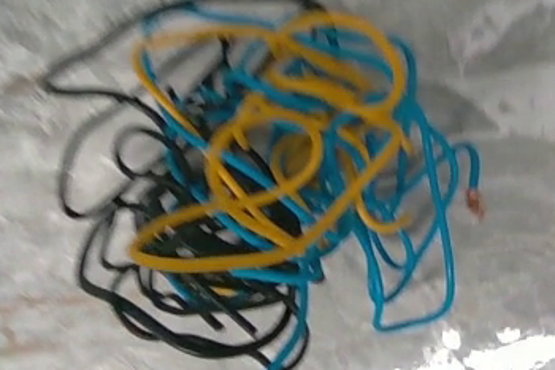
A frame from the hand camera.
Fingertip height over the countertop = 8 cm
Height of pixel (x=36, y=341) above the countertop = 0 cm
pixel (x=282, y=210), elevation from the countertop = 2 cm
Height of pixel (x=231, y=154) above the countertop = 2 cm
